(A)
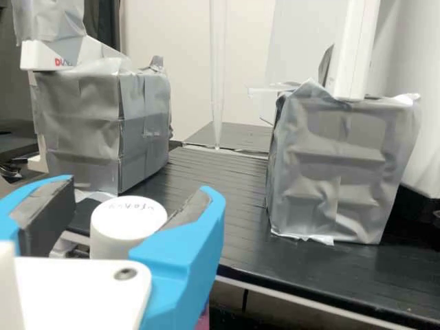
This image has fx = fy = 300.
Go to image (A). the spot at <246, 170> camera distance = 39.2cm
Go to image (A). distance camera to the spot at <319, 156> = 22.5cm
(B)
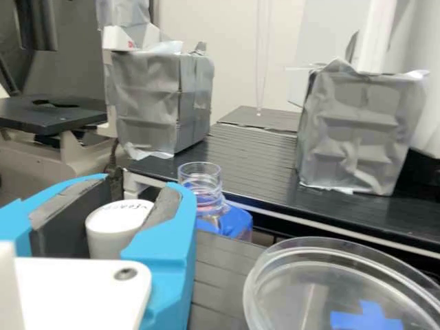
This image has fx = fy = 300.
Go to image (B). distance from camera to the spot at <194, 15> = 115.7cm
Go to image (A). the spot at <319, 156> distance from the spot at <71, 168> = 23.2cm
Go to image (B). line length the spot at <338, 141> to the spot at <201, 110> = 18.5cm
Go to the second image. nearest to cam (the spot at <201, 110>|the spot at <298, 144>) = the spot at <298, 144>
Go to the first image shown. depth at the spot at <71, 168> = 29.6cm
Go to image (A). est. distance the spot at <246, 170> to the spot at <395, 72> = 19.6cm
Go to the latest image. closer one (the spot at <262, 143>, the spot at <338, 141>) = the spot at <338, 141>
